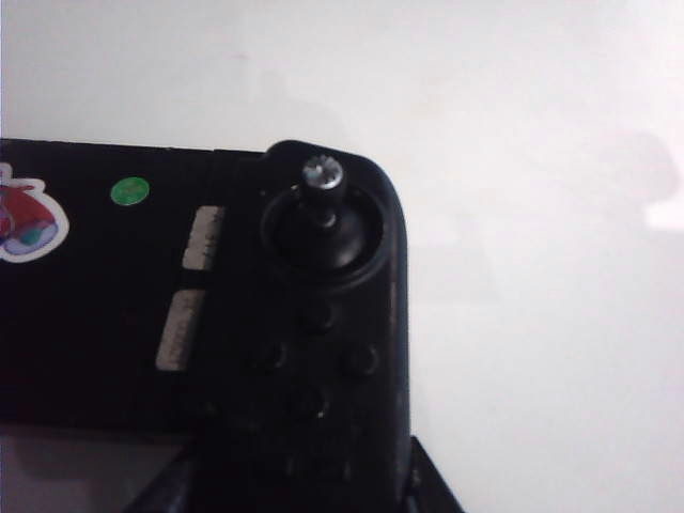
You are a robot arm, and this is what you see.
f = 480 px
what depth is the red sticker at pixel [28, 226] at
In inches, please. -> approx. 4.9 inches
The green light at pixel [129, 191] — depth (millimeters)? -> approx. 130 millimeters
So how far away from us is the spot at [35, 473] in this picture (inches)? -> approx. 4.8 inches
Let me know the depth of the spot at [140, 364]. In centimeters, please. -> approx. 10.9 centimeters
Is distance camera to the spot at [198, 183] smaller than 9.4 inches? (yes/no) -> yes
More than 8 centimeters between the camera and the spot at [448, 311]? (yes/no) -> yes
